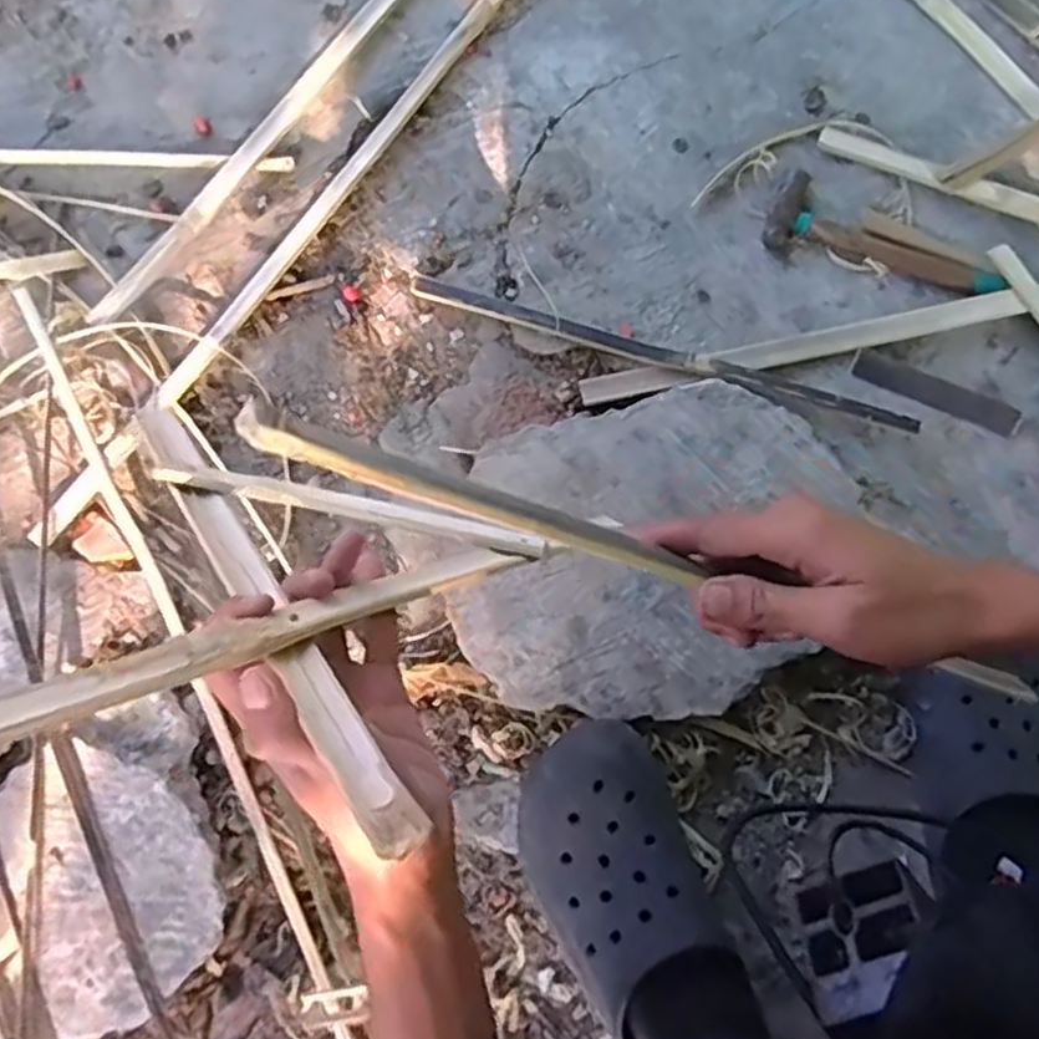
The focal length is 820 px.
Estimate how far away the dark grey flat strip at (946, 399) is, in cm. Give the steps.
Edges: (854, 360), (1018, 426)
Real size parallel to the image plane ~ 15.4 cm
Size in pixels = sqrt((1018 - 854)**2 + (426 - 360)**2) = 177 px
Depth = focal length * real size / size in pixels = 820 * 15.4 / 177 = 71.3 cm
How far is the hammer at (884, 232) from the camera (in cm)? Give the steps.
Edges: (782, 185), (1001, 289)
Real size parallel to the image plane ~ 22.2 cm
Size in pixels = sqrt((1001 - 782)**2 + (289 - 185)**2) = 242 px
Depth = focal length * real size / size in pixels = 820 * 22.2 / 242 = 75.2 cm
